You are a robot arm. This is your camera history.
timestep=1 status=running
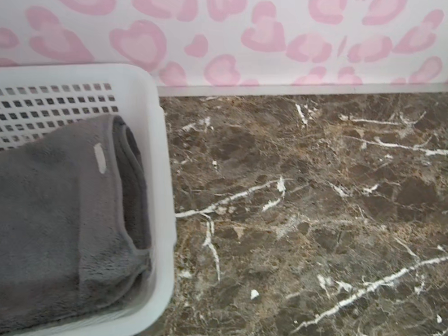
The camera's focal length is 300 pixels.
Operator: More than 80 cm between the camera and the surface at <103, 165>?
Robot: Nope.
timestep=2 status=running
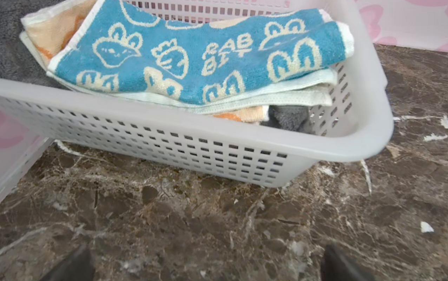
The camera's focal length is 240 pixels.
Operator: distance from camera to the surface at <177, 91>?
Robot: 20.3 cm.
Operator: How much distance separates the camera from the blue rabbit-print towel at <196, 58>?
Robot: 24.6 cm.
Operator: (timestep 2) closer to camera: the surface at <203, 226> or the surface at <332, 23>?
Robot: The surface at <332, 23>.
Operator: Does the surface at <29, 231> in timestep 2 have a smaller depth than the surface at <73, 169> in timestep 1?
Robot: Yep.
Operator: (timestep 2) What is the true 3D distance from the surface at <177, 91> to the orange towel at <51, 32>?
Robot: 12.5 cm.
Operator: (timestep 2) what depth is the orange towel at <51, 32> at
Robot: 19.4 cm.
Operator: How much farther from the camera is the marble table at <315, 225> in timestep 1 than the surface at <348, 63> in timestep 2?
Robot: 20.0 cm.
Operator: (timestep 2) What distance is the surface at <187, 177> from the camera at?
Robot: 23.4 cm.
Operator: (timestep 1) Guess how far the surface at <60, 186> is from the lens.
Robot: 36.3 cm.
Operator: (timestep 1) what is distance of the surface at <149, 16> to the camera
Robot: 42.5 cm.
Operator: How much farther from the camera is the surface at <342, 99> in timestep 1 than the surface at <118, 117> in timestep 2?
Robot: 35.1 cm.
